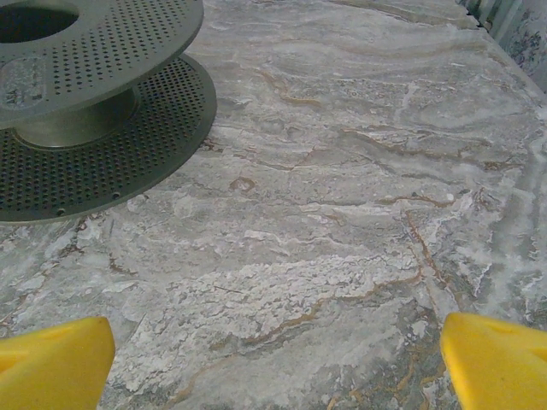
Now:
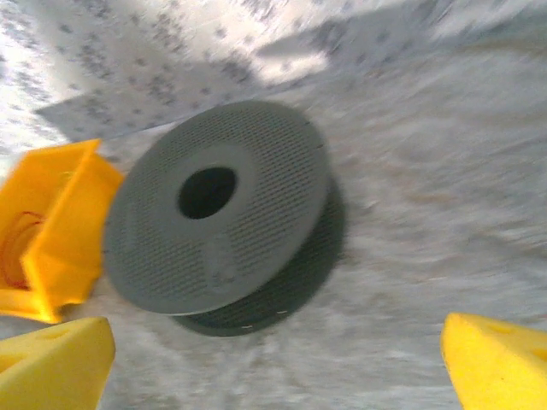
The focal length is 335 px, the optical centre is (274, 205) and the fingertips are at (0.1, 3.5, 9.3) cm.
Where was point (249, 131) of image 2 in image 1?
out of view
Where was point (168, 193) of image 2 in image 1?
out of view
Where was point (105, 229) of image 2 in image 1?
out of view
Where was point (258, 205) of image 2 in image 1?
[105, 34]
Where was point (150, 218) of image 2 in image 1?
out of view
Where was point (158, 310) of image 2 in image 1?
out of view
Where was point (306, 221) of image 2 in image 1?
[167, 49]
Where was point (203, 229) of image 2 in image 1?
[10, 51]
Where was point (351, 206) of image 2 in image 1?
[224, 101]
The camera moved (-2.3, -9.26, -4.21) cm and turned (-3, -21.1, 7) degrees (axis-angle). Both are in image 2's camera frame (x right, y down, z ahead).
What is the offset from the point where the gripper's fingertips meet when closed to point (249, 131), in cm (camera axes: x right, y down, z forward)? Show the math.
Same point in image 1: out of view, so can't triangulate
Depth by eye ~ 28.4 cm
Right of the camera = (x - centre x) * depth / focal length = (249 - 274) * 28.4 / 335 = -2.1 cm
Down from the camera = (y - centre y) * depth / focal length = (131 - 205) * 28.4 / 335 = -6.3 cm
Offset = (right, down, depth) - fingertips = (-2.1, -6.3, 28.4) - (0.1, 3.5, 9.3) = (-2.2, -9.8, 19.1) cm
Would closing now pinch that exact spot? no
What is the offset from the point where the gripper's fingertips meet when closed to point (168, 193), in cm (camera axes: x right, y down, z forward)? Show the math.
Same point in image 1: out of view, so can't triangulate
Depth by eye ~ 28.0 cm
Right of the camera = (x - centre x) * depth / focal length = (168 - 274) * 28.0 / 335 = -8.9 cm
Down from the camera = (y - centre y) * depth / focal length = (193 - 205) * 28.0 / 335 = -1.0 cm
Offset = (right, down, depth) - fingertips = (-8.9, -1.0, 28.0) - (0.1, 3.5, 9.3) = (-9.0, -4.5, 18.7) cm
Would closing now pinch that exact spot? no
